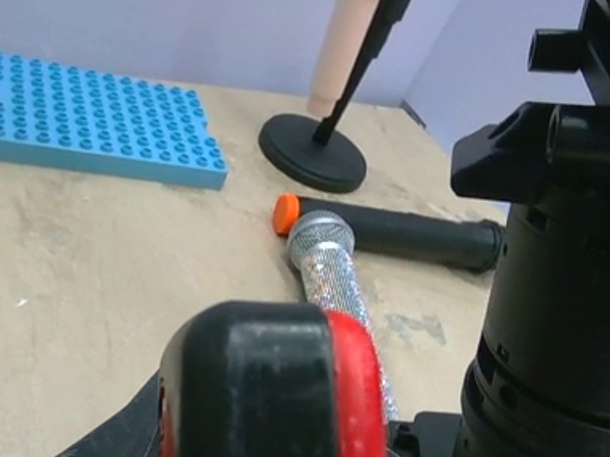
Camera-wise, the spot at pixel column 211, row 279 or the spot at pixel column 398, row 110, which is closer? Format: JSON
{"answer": "spot at pixel column 211, row 279"}
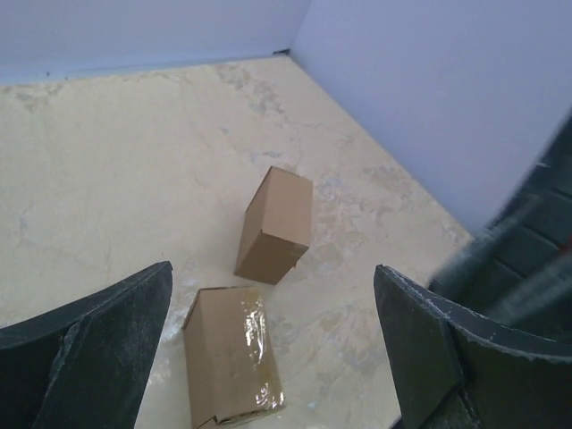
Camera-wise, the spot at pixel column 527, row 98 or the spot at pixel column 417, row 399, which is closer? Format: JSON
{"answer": "spot at pixel column 417, row 399"}
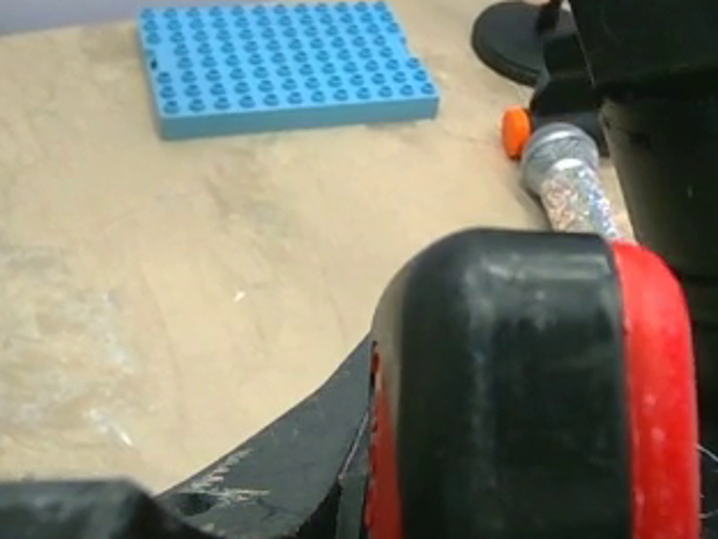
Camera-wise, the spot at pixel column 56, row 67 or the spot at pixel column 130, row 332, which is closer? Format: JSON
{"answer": "spot at pixel column 130, row 332"}
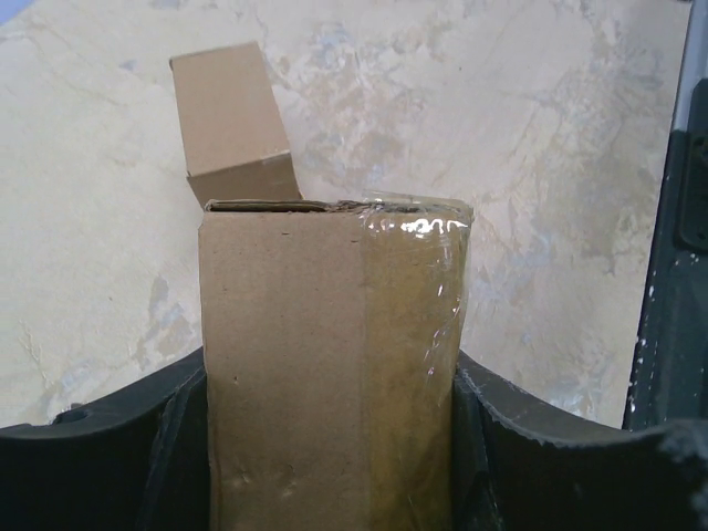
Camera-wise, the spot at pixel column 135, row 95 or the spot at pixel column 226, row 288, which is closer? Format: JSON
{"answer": "spot at pixel column 226, row 288"}
